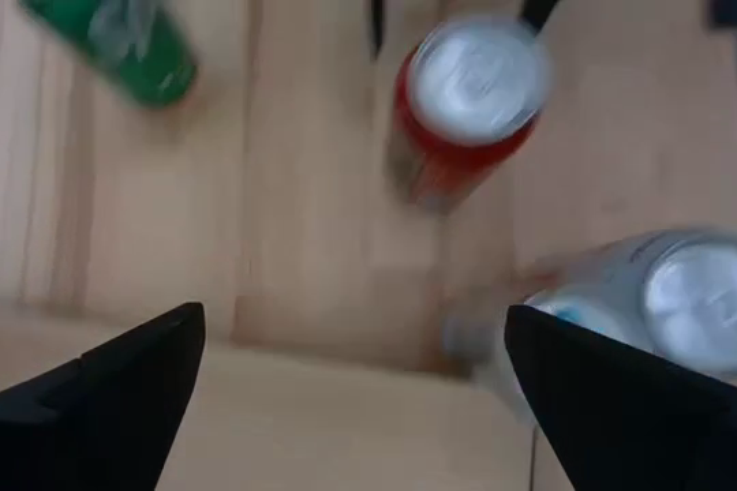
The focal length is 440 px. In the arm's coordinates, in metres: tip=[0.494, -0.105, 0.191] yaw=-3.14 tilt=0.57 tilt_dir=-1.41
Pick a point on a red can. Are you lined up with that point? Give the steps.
Red can: pixel (472, 81)
Going straight down, the gripper lands at: (365, 339)
Error right in the image ≈ 0.047 m
Error up in the image ≈ 0.102 m
Image right, in the arm's axes = (cos(yaw), sin(yaw)) = (cos(-3.14), sin(-3.14)) = (-1.000, -0.002)
Image up, in the arm's axes = (-sin(yaw), cos(yaw)) = (0.002, -1.000)
Move = error right · image right + error up · image up = 0.047 · (-1.000, -0.002) + 0.102 · (0.002, -1.000) = (-0.047, -0.102) m
New position = tip + move = (0.494, -0.105) + (-0.047, -0.102) = (0.447, -0.207) m
Length of the move = √((-0.047)² + (-0.102)²) = 0.112 m
Lined up (within 0.02 m)? 0.112 ≥ 0.02, so no
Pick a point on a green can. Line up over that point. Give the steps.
Green can: pixel (120, 32)
Going straight down, the gripper lands at: (365, 339)
Error right in the image ≈ -0.129 m
Error up in the image ≈ 0.163 m
Image right, in the arm's axes = (cos(yaw), sin(yaw)) = (cos(-3.14), sin(-3.14)) = (-1.000, -0.002)
Image up, in the arm's axes = (-sin(yaw), cos(yaw)) = (0.002, -1.000)
Move = error right · image right + error up · image up = -0.129 · (-1.000, -0.002) + 0.163 · (0.002, -1.000) = (0.129, -0.163) m
New position = tip + move = (0.494, -0.105) + (0.129, -0.163) = (0.623, -0.268) m
Length of the move = √(0.129² + (-0.163)²) = 0.208 m
Lined up before the move (within 0.02 m)? 0.208 ≥ 0.02, so no
